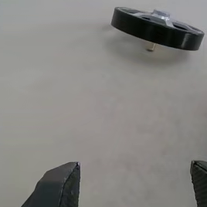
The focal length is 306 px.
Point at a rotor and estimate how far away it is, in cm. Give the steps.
Position in the image: (158, 27)
Edges: (112, 16), (199, 45)
Apparent size = √((199 - 112)² + (45 - 16)²) = 92 px
Actual size ≈ 7.7 cm
Depth = focal length × actual size / apparent size = 306 × 7.7 / 92 = 25.6 cm
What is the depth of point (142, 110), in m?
0.215
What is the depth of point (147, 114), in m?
0.213
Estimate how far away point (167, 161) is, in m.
0.184
